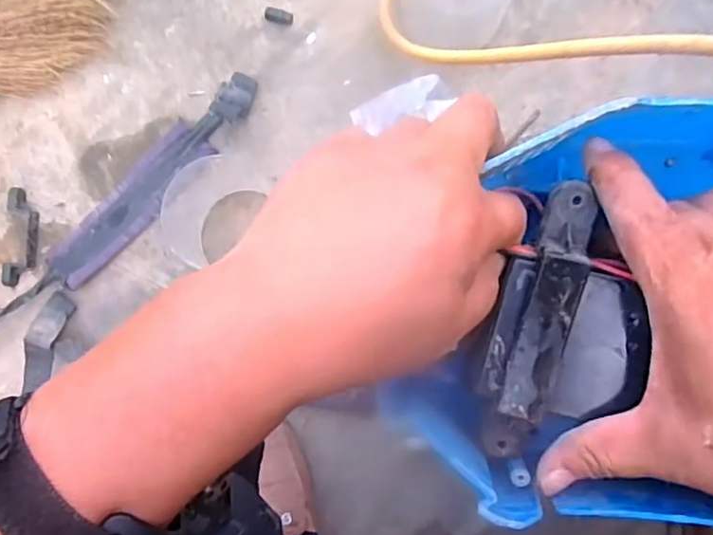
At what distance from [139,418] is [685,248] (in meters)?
0.208

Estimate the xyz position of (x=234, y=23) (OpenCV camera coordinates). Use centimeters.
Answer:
(-15.5, -29.9, 74.2)

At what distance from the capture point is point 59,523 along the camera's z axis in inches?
6.65

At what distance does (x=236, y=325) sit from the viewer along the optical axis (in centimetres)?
19.4

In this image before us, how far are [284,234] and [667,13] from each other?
678 mm

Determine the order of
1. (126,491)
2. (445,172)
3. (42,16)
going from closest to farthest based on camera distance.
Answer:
(126,491) < (445,172) < (42,16)

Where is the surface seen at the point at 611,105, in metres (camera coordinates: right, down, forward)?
(0.094, -0.060, 0.242)

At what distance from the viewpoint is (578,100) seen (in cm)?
71.7

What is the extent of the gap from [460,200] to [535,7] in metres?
0.607

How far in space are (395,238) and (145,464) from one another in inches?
4.40

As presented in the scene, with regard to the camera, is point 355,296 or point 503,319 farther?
point 503,319

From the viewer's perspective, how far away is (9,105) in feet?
2.403

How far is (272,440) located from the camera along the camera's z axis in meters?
0.666

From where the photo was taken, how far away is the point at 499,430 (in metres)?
0.291

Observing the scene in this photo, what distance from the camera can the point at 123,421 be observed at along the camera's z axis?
179 millimetres

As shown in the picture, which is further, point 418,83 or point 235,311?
point 418,83

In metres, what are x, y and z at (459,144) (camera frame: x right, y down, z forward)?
(0.038, -0.047, 0.239)

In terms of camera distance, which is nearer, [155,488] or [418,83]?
[155,488]

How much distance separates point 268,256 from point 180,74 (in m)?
0.615

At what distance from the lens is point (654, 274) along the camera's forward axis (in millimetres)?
241

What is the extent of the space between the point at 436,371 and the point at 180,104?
56.0 centimetres

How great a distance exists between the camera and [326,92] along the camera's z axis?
738 mm

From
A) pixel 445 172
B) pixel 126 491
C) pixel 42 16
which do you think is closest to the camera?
pixel 126 491
